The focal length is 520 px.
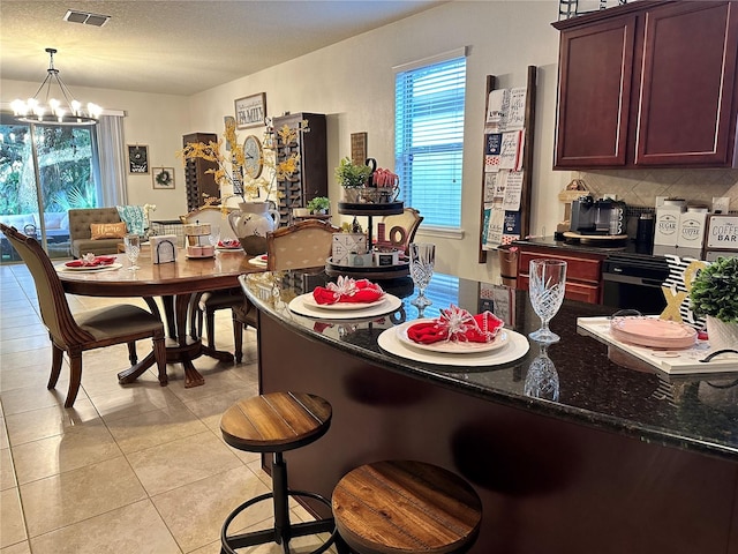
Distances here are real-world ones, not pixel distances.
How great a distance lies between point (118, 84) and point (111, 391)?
6.64 meters

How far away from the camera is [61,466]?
244 cm

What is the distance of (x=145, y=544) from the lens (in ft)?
6.32

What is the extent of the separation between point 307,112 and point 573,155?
12.0ft

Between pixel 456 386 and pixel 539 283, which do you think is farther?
pixel 539 283

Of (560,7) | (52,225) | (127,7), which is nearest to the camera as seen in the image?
(560,7)

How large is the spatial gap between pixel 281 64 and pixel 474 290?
18.6 ft

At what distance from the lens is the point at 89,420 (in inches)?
115

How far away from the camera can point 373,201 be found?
81.3 inches

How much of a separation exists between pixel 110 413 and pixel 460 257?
9.90 ft

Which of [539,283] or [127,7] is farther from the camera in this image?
[127,7]

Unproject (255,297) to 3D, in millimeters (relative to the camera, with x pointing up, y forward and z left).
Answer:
(-71, 1842, 402)

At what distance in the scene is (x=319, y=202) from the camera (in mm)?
5395

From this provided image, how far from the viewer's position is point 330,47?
229 inches

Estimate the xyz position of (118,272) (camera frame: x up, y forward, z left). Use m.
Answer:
(0.02, 3.16, 1.52)

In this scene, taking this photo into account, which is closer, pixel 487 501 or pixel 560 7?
pixel 487 501

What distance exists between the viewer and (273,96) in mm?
6883

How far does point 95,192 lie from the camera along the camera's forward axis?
889cm

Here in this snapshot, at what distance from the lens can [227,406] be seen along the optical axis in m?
3.07

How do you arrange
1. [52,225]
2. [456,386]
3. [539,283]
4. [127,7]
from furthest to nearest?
[52,225] > [127,7] > [539,283] > [456,386]

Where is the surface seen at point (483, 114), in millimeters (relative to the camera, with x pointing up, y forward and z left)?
(1321, 4246, -935)

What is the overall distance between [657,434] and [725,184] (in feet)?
9.35

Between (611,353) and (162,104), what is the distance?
31.3ft
